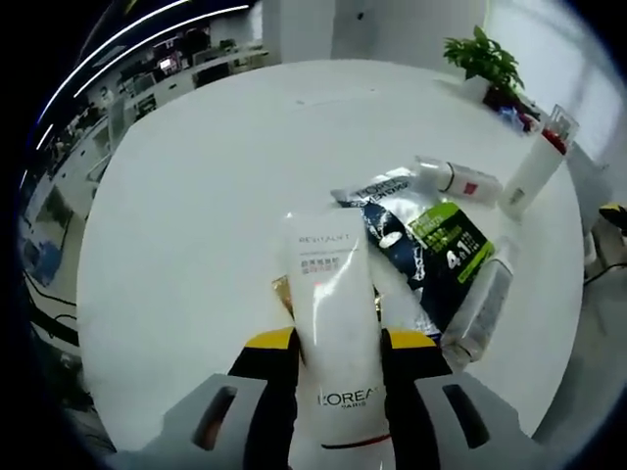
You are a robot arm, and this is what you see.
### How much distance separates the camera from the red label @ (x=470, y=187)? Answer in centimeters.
19.4cm.

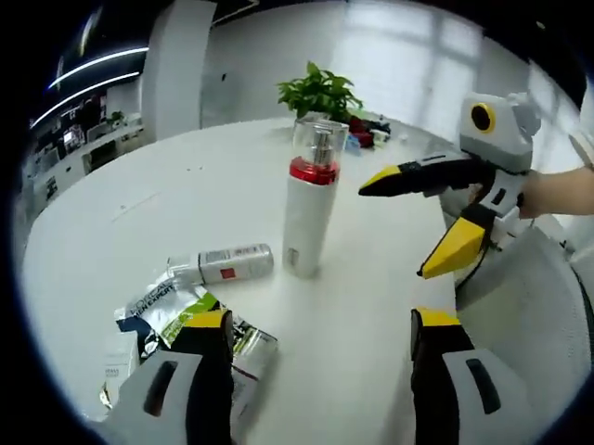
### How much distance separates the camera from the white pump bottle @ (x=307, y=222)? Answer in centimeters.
17.6cm.

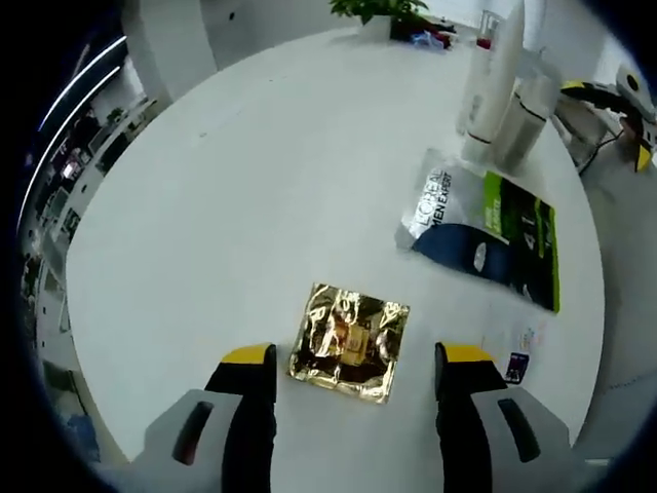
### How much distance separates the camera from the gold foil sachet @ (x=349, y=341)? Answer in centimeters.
12.5cm.

